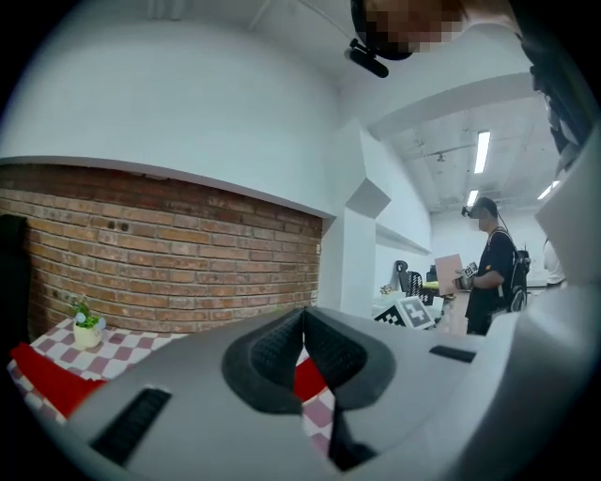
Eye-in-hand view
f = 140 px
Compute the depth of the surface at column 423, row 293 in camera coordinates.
Around 1.008 metres
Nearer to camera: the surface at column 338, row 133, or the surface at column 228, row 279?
The surface at column 228, row 279
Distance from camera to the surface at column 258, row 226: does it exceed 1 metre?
No
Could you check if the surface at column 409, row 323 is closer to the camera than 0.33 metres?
Yes
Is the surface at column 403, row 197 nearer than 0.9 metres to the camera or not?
No
